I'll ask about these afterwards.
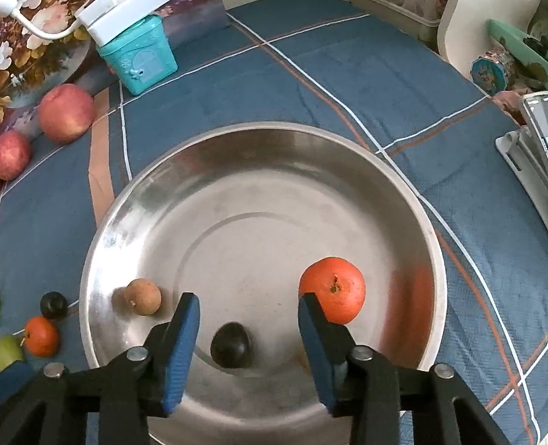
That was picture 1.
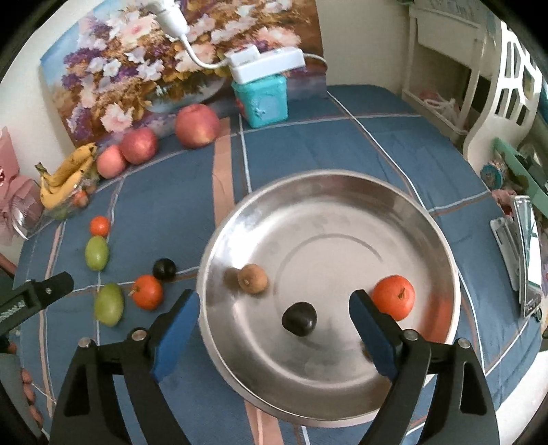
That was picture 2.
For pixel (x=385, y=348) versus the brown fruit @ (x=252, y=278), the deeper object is the brown fruit @ (x=252, y=278).
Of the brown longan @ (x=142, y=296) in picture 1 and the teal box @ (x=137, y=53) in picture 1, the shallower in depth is the brown longan.
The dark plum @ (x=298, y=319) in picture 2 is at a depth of 15.5 cm.
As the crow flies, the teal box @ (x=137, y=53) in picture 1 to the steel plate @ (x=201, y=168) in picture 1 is 19.3 cm.
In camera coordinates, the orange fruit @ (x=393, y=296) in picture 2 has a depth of 14.2 cm.
